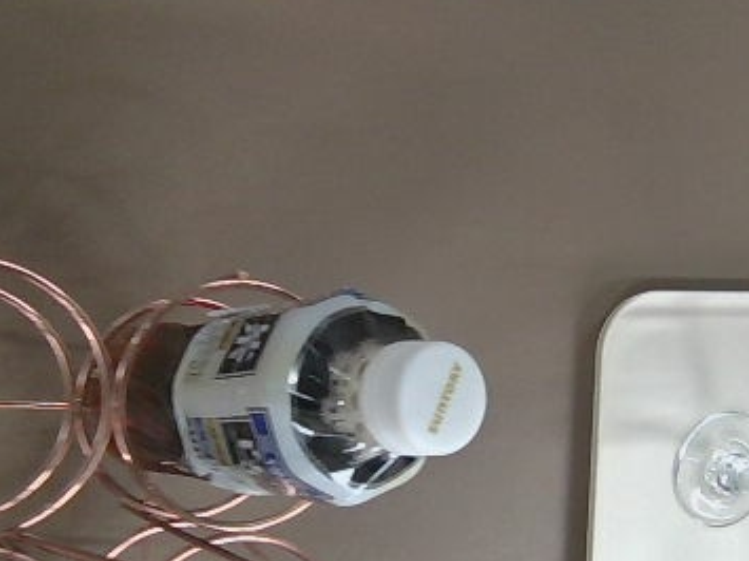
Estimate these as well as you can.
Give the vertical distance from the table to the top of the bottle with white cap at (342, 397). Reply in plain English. Its top is 8.5 in up.
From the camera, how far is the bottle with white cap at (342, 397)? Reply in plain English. I'd estimate 11.4 in.
